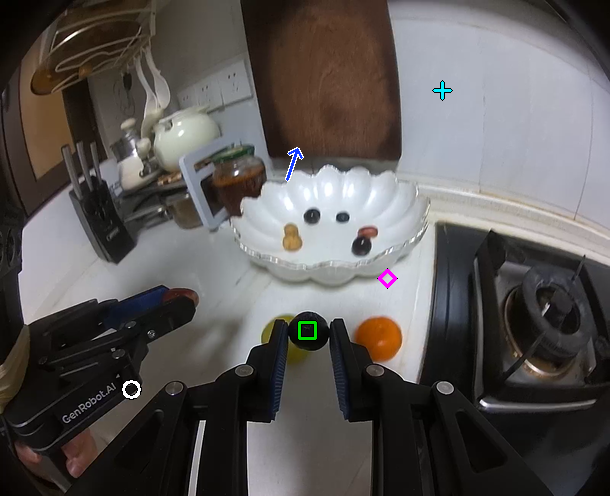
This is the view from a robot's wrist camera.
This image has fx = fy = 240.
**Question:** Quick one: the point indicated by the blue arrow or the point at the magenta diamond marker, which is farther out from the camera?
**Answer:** I think the point indicated by the blue arrow.

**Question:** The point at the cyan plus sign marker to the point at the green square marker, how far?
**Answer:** 400 mm or so.

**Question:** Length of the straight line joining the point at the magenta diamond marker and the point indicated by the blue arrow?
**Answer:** About 300 mm apart.

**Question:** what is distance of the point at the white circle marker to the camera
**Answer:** I'd estimate 65 mm.

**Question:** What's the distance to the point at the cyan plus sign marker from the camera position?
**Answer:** It's about 255 mm away.

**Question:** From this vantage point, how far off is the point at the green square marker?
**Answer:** Roughly 118 mm from the viewpoint.

